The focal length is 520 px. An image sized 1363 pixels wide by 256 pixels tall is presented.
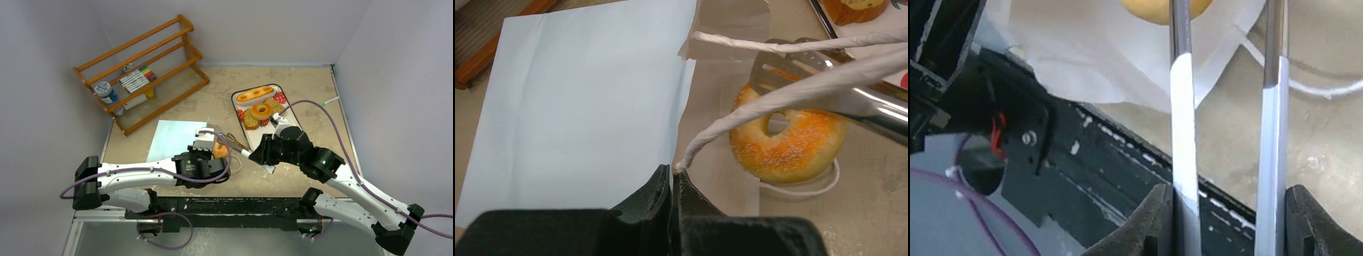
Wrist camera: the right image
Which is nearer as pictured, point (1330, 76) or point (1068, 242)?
point (1330, 76)

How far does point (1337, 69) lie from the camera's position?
0.303 metres

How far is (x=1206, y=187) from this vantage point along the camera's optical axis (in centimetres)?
38.2

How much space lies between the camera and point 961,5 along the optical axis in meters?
0.262

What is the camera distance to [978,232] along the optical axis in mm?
590

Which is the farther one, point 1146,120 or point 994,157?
point 994,157

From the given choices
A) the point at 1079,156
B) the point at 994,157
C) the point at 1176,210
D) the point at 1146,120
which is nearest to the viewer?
the point at 1176,210

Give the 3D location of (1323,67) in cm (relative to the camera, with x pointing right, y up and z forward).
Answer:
(11.6, 3.8, 31.0)

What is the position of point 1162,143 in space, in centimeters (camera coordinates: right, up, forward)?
(2.2, -1.3, 40.7)

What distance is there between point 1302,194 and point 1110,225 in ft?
1.088

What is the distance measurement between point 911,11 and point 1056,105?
0.249 m

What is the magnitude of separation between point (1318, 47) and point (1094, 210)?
24.2 centimetres

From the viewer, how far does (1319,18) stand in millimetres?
309

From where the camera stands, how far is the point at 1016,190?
0.535 metres

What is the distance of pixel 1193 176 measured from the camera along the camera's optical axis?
5.42 inches

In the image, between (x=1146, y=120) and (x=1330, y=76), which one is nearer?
(x=1330, y=76)

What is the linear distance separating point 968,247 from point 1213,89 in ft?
1.215

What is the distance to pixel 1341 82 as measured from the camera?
11.90 inches

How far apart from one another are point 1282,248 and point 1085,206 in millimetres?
346

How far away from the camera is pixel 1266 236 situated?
0.134m

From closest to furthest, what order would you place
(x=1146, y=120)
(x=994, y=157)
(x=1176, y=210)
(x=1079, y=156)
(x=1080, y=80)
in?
(x=1176, y=210) < (x=1080, y=80) < (x=1146, y=120) < (x=1079, y=156) < (x=994, y=157)

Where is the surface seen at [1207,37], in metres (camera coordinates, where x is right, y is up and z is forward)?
(0.049, 0.060, 0.346)

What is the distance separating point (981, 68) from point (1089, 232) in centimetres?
20.3
